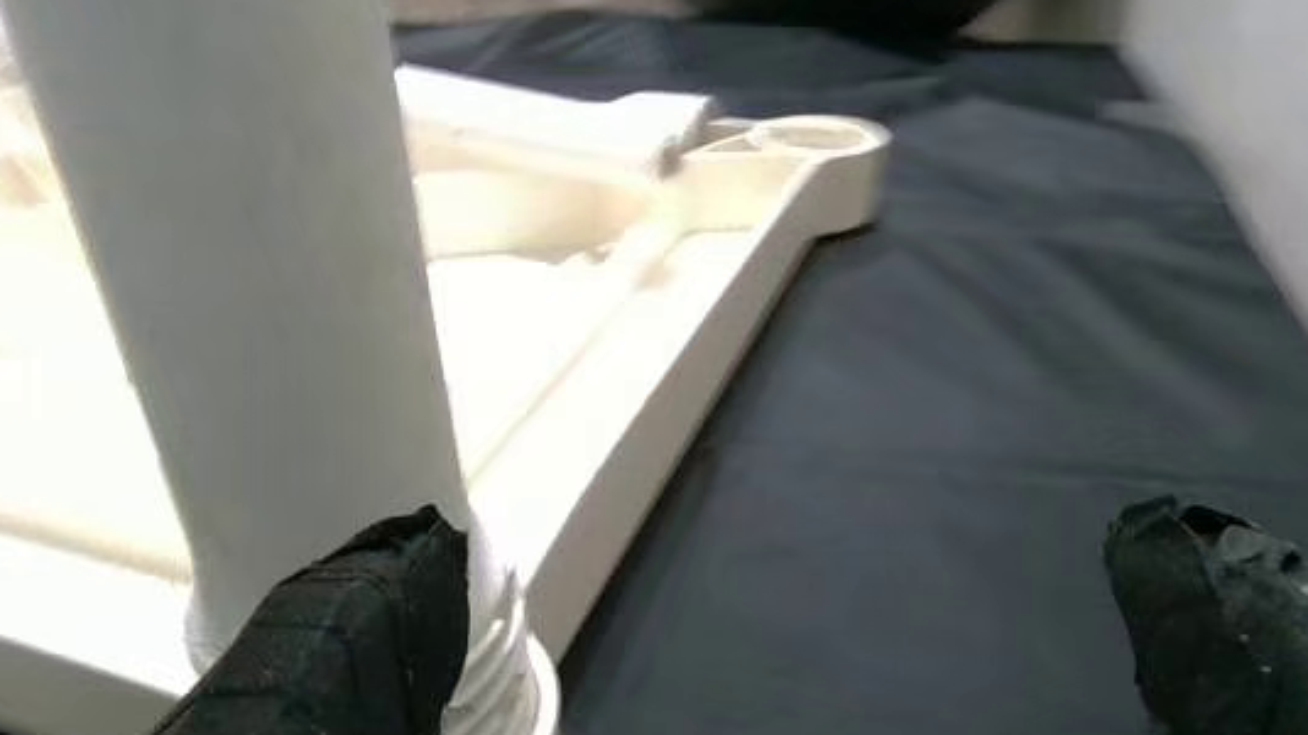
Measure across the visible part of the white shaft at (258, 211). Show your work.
True size ≈ 3.4 cm
Edges: (91, 263), (407, 166)
Size in pixels = √((407 − 91)² + (263 − 166)²) = 331 px
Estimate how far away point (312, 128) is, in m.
0.10
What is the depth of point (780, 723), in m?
0.19
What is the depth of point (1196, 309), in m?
0.34
